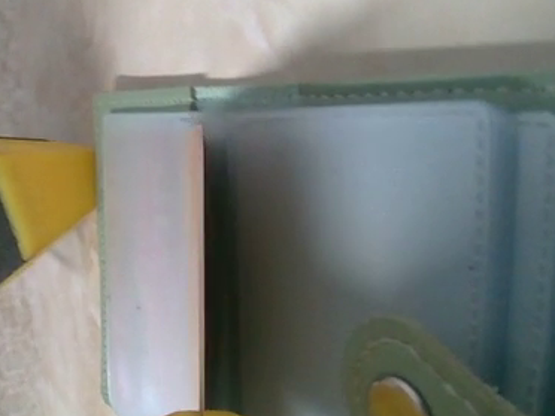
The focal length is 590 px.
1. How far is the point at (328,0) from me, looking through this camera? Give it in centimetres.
10 centimetres, roughly.
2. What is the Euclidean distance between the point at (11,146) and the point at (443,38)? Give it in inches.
It's about 5 inches.
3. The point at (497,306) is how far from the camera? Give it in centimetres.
Close to 8 centimetres.
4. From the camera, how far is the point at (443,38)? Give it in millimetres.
Roughly 87 millimetres from the viewpoint.
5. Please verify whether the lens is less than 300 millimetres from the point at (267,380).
yes
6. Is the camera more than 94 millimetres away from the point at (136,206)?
yes
